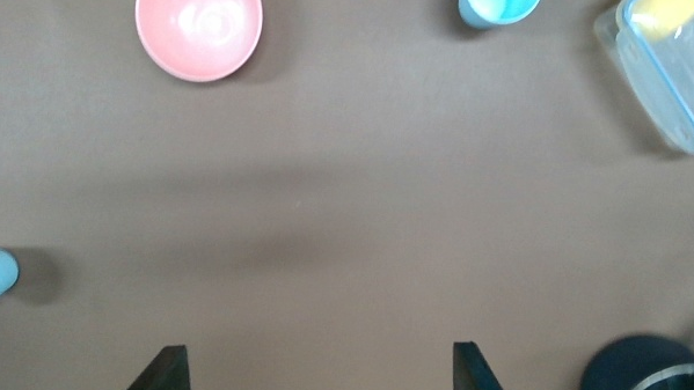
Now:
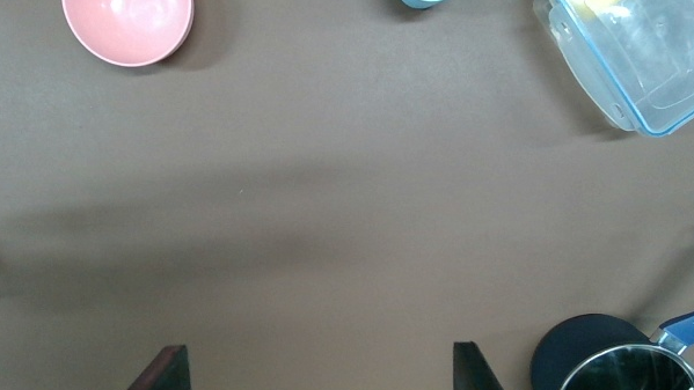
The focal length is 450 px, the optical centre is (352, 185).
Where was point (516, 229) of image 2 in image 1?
[570, 247]
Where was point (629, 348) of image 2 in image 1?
[690, 373]
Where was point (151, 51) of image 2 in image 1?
[216, 66]
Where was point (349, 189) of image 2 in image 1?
[405, 204]
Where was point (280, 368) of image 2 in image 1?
[330, 381]
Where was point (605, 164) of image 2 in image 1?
[661, 184]
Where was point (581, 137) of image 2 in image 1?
[637, 156]
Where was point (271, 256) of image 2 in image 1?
[325, 269]
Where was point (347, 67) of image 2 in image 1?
[407, 84]
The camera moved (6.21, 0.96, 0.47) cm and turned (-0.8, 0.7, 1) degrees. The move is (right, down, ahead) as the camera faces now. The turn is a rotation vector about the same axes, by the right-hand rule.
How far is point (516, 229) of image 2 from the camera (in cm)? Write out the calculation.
In image 1: (570, 247)
Lens distortion: small
Corrected for the turn = (570, 247) rotated by (0.8, -0.7, -1) degrees = (564, 237)
Disparity in x = 564 − 516 = 48 px
Pixels from centre = 564 − 352 = 212 px
Depth = (focal length × move right − pixels from centre × move ahead) / disparity = (450 × 6.21 − 212 × 0.47) / 48 = (2794.5 − 99.64) / 48 = 2694.86 / 48 = 56.1 cm
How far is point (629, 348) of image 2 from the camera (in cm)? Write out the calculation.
In image 1: (690, 373)
Lens distortion: small
Corrected for the turn = (690, 373) rotated by (0.8, -0.7, -1) degrees = (683, 358)
Disparity in x = 683 − 629 = 54 px
Pixels from centre = 683 − 352 = 331 px
Depth = (focal length × move right − pixels from centre × move ahead) / disparity = (450 × 6.21 − 331 × 0.47) / 54 = (2794.5 − 155.57) / 54 = 2638.93 / 54 = 48.9 cm
